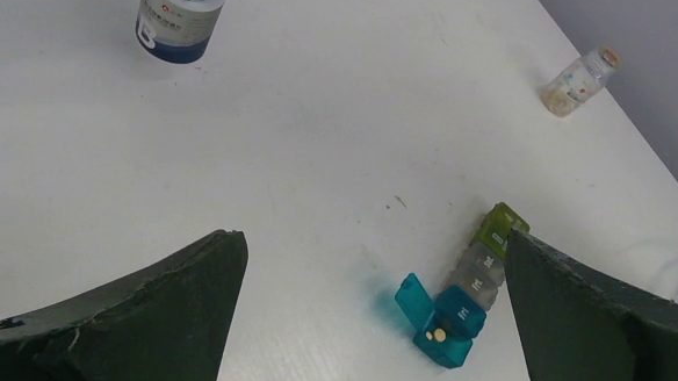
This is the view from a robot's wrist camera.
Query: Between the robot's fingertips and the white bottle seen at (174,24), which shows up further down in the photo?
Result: the robot's fingertips
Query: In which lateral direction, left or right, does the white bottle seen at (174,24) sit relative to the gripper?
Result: left
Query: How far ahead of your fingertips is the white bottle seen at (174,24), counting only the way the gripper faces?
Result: ~0.196 m
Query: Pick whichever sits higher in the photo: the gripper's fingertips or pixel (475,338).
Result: the gripper's fingertips
